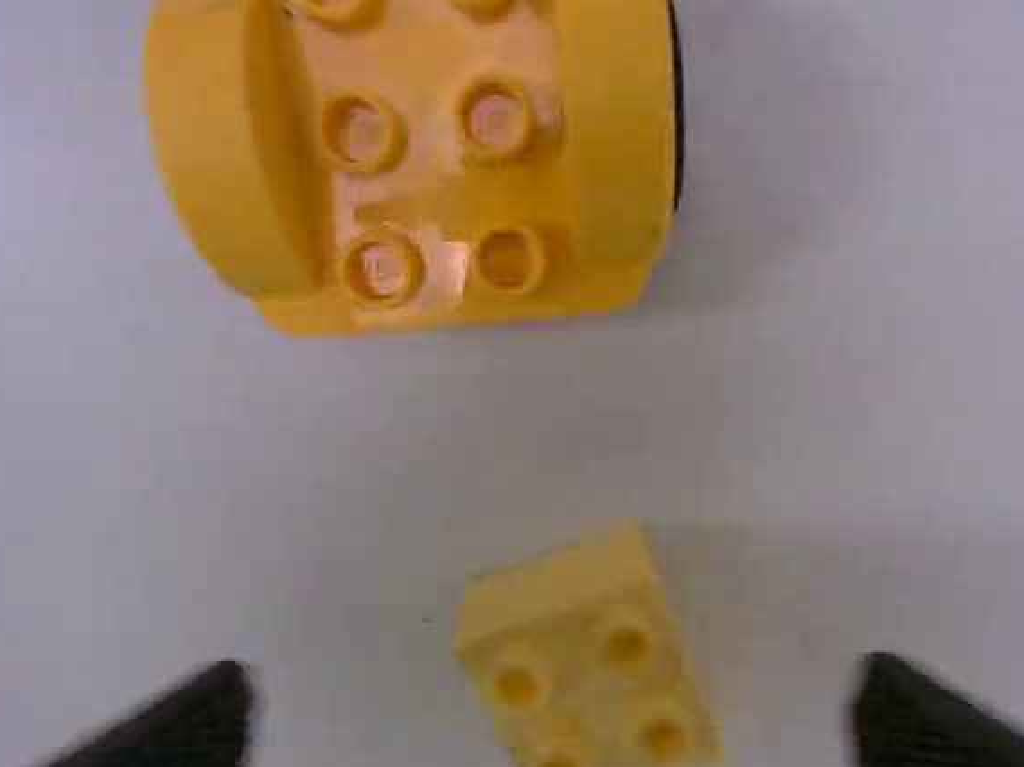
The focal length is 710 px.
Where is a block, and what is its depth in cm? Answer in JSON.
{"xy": [570, 651], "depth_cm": 9.8}
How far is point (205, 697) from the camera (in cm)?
8.4
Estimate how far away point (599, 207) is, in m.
0.077
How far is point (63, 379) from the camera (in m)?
0.111
